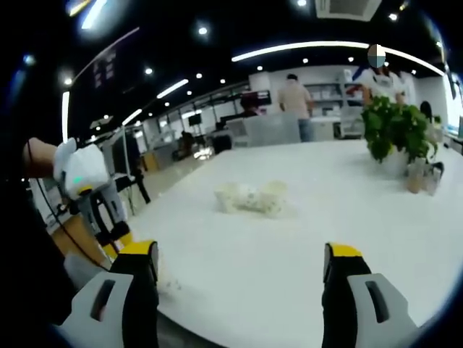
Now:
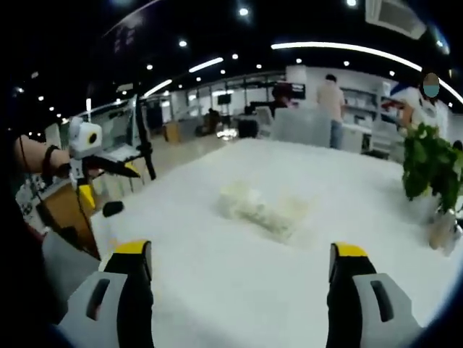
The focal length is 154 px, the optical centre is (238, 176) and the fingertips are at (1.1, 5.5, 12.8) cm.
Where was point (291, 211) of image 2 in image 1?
[275, 189]
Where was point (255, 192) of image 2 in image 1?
[245, 185]
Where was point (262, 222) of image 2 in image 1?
[254, 207]
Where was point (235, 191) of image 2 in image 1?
[228, 188]
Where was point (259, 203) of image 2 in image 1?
[249, 192]
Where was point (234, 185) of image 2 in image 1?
[226, 184]
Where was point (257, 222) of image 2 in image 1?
[250, 209]
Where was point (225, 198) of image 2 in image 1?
[220, 196]
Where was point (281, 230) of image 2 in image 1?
[271, 206]
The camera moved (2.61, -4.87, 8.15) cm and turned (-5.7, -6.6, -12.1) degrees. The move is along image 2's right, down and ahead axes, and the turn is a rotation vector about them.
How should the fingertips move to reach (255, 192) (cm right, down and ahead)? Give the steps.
Match in image 1: (245, 185)
Lens distortion: small
Without the rotation = (245, 185) rotated by (5.7, 6.6, 12.1) degrees = (262, 173)
Disparity in y = 173 - 192 = -19 px
Pixels from centre = 173 - 176 = -3 px
Depth = (focal length × move down - pixels from centre × move ahead) / disparity = (154 × (-4.87) - (-3) × 8.15) / (-19) = (-749.98 - (-24.45)) / (-19) = -725.53 / (-19) = 38.2 cm
Right of the camera = (x - centre x) × depth / focal length = (255 - 238) × 38.2 / 154 = 4.2 cm
Down from the camera = (y - centre y) × depth / focal length = (192 - 176) × 38.2 / 154 = 4.0 cm
From the fingertips = (right, down, depth) - fingertips = (4.2, 4.0, 38.2) - (1.1, 5.5, 12.8) = (3.1, -1.5, 25.4) cm
Between the fingers? no
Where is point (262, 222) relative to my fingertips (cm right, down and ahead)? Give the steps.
Match in image 1: (254, 207)
Lens distortion: small
Without the rotation = (254, 207) rotated by (5.7, 6.6, 12.1) degrees = (266, 196)
Disparity in y = 196 - 222 = -26 px
Pixels from centre = 196 - 176 = 20 px
Depth = (focal length × move down - pixels from centre × move ahead) / disparity = (154 × (-4.87) - 20 × 8.15) / (-26) = (-749.98 - 163) / (-26) = -912.98 / (-26) = 35.1 cm
Right of the camera ≈ 5.6 cm
Down from the camera ≈ 10.8 cm
From the fingertips = (right, down, depth) - fingertips = (5.6, 10.8, 35.1) - (1.1, 5.5, 12.8) = (4.5, 5.3, 22.3) cm
Between the fingers? no
